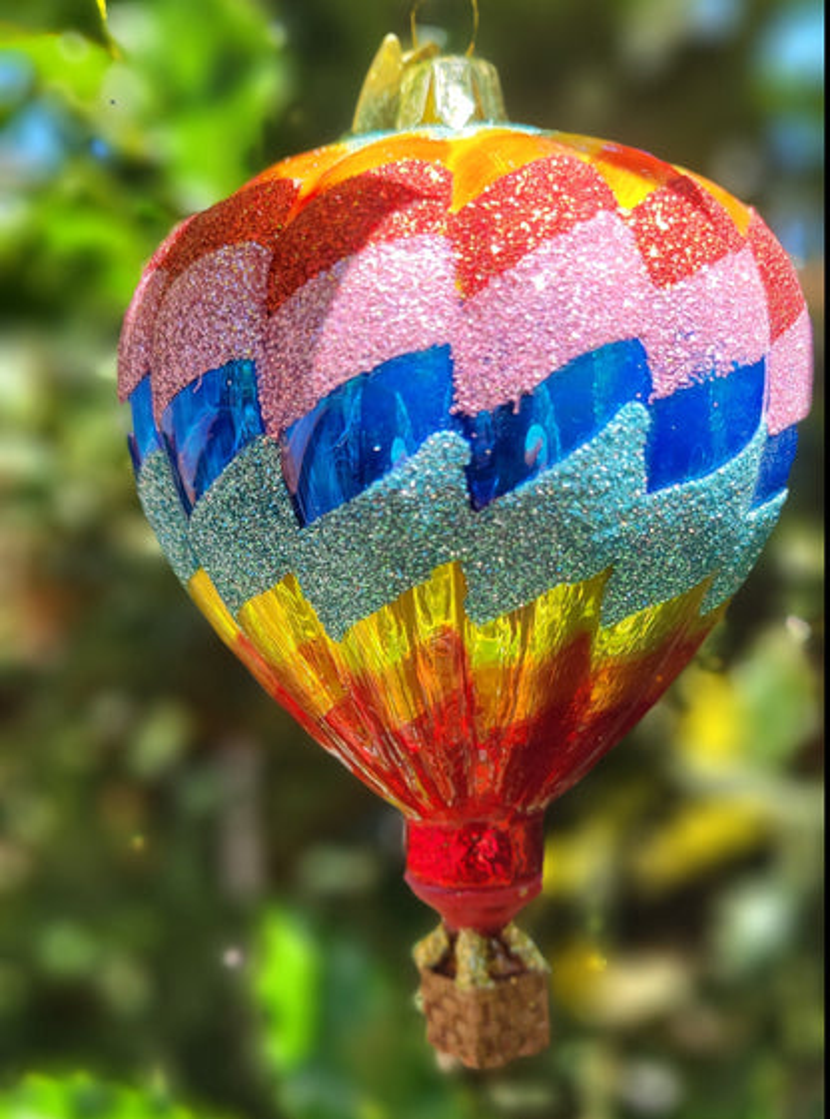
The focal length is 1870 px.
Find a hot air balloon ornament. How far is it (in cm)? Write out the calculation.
Location: (463, 467)
Opposite edges: (455, 60), (479, 1066)
Apparent size = sqrt((479 - 455)^2 + (1066 - 60)^2) = 1006 px
Real size: about 11.6 cm
Depth = focal length * real size / apparent size = 1870 * 11.6 / 1006 = 21.6 cm
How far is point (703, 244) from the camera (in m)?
0.21
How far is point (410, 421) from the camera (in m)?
0.21
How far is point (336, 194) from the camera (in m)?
0.21
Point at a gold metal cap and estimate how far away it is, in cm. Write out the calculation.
Location: (427, 90)
Opposite edges: (360, 94), (499, 88)
Apparent size = sqrt((499 - 360)^2 + (94 - 88)^2) = 139 px
Real size: about 1.8 cm
Depth = focal length * real size / apparent size = 1870 * 1.8 / 139 = 24.2 cm
